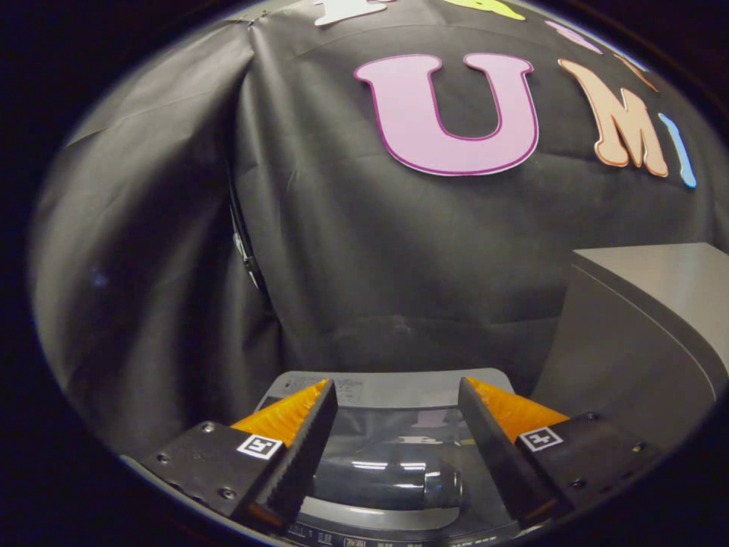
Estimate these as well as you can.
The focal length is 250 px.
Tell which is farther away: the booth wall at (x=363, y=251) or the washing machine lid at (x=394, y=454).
The booth wall is the more distant one.
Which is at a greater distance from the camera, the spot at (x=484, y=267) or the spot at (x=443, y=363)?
The spot at (x=443, y=363) sits farther back.
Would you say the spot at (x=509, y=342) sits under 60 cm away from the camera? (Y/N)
Y
